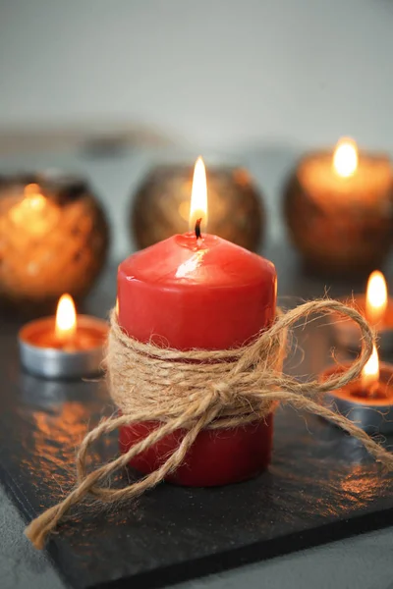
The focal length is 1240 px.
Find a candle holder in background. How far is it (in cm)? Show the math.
Location: (175, 205)
Edges: (133, 204), (262, 207)
Apparent size = sqrt((262 - 133)**2 + (207 - 204)**2) = 129 px
Actual size ~ 7.1 cm
Depth = focal length * actual size / apparent size = 1240 * 7.1 / 129 = 68.2 cm
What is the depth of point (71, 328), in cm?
58.1
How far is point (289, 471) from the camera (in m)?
0.480
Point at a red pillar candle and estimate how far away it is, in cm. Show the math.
Location: (200, 319)
Edges: (200, 160), (212, 484)
Apparent size = sqrt((212 - 200)**2 + (484 - 160)**2) = 324 px
Actual size ~ 11.9 cm
Depth = focal length * actual size / apparent size = 1240 * 11.9 / 324 = 45.5 cm
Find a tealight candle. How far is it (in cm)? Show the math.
Location: (63, 344)
Edges: (20, 351), (106, 335)
Apparent size = sqrt((106 - 20)**2 + (351 - 335)**2) = 87 px
Actual size ~ 4.1 cm
Depth = focal length * actual size / apparent size = 1240 * 4.1 / 87 = 58.4 cm
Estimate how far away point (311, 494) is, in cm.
46.3
